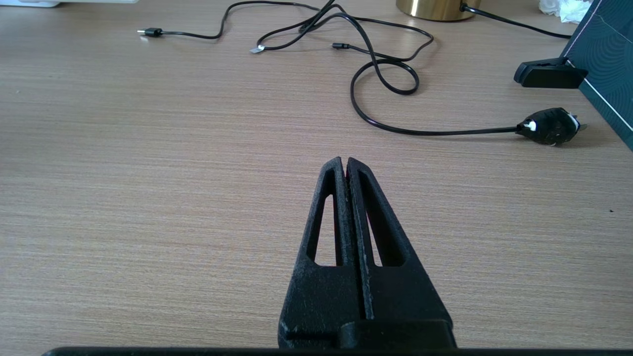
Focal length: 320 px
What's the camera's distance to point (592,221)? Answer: Point (592,221) sits about 22.6 cm away.
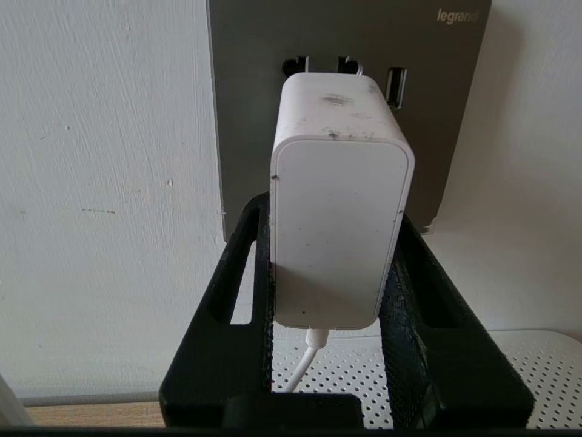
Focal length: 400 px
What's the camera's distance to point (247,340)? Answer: Point (247,340) sits about 7.5 cm away.
